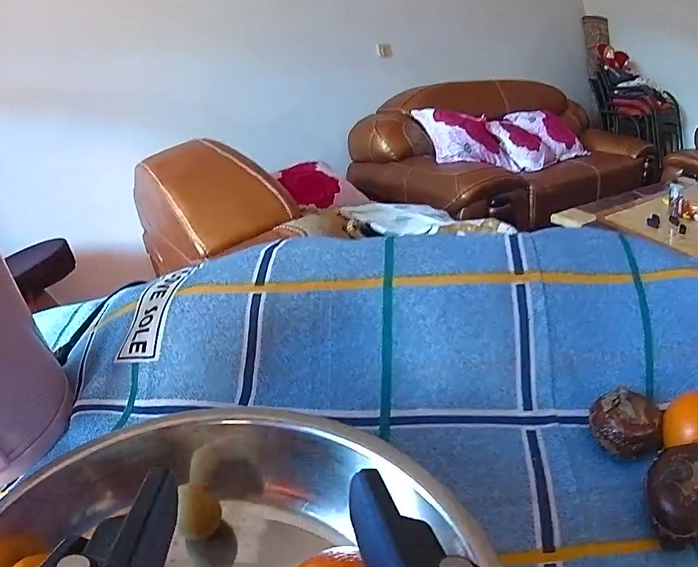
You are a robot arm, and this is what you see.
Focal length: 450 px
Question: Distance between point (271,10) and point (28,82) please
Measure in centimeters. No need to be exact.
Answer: 131 centimeters

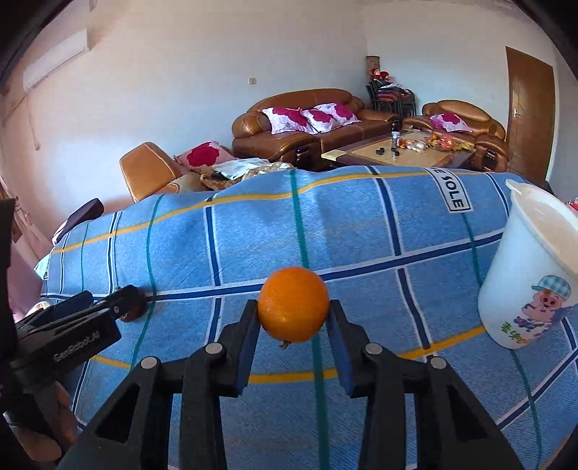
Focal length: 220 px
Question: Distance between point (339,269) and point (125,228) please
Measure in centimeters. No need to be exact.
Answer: 24 centimeters

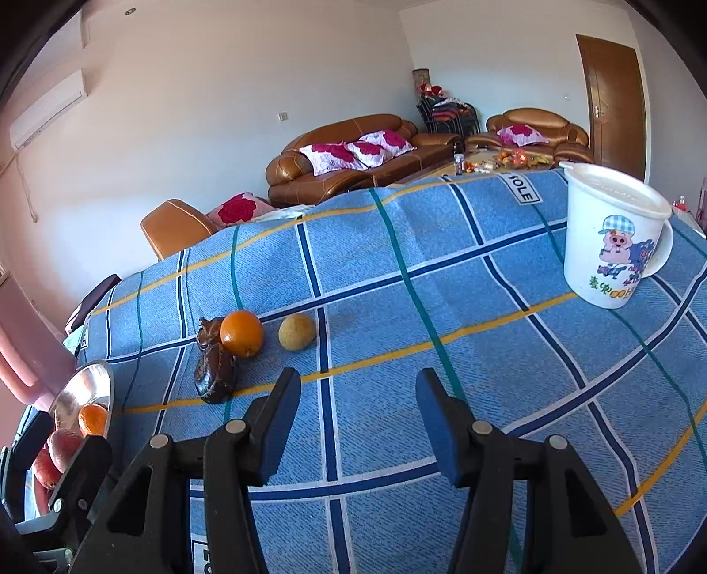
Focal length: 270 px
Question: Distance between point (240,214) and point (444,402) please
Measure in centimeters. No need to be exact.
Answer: 189 centimeters

